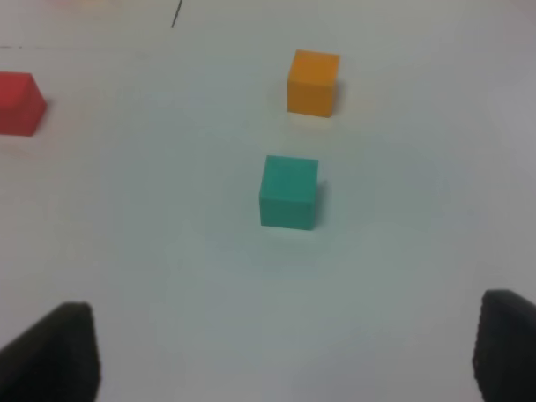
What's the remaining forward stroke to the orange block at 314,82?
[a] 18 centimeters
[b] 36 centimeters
[b] 36 centimeters
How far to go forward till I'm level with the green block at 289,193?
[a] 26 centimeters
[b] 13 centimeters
[a] 26 centimeters
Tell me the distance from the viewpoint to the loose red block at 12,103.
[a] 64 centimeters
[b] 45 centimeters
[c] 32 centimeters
[b] 45 centimeters
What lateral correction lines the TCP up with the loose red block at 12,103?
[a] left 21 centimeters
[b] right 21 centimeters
[a] left 21 centimeters
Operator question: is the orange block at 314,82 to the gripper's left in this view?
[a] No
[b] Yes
[a] No
